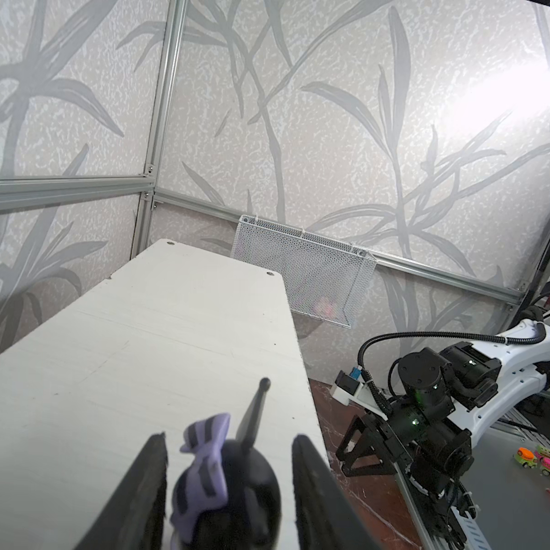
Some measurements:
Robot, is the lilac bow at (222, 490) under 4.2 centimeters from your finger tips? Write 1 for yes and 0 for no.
1

